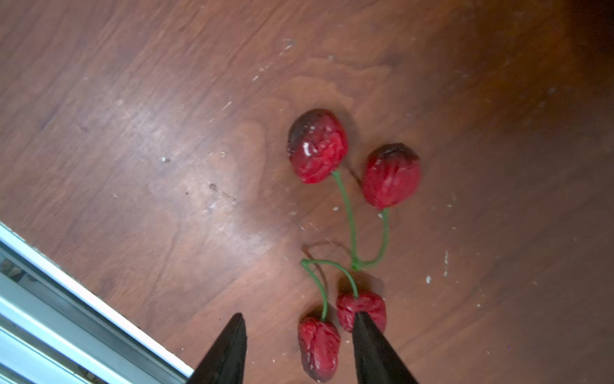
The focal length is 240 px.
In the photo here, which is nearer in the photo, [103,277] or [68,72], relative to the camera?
[68,72]

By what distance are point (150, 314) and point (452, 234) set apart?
0.633 feet

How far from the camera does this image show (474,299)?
0.168m

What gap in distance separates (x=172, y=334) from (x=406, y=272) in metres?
0.154

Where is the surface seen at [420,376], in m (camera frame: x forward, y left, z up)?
(0.183, -0.087, -0.132)

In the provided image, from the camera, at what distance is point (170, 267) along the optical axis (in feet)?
0.446

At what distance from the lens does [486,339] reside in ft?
0.591

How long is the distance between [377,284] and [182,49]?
16.4cm

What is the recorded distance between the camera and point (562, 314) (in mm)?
182

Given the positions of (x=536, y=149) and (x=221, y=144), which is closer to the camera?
(x=221, y=144)

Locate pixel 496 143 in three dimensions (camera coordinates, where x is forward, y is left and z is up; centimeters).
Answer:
(13.8, -10.8, 2.6)

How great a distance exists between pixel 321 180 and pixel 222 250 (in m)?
0.070

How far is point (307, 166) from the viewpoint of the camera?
11.0 cm

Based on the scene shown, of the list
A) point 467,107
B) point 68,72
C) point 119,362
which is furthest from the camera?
point 119,362

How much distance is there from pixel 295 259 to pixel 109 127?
4.56 inches

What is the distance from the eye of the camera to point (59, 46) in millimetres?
102

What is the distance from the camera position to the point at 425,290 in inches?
6.34

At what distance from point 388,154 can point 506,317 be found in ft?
0.523

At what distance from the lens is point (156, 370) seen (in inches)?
6.40

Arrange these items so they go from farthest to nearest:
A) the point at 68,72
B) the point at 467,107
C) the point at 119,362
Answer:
the point at 119,362 > the point at 467,107 > the point at 68,72

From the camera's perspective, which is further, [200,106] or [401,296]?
[401,296]

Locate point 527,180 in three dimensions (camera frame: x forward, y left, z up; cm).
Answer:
(14.6, -13.3, 0.7)

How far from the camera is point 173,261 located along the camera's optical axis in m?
0.135
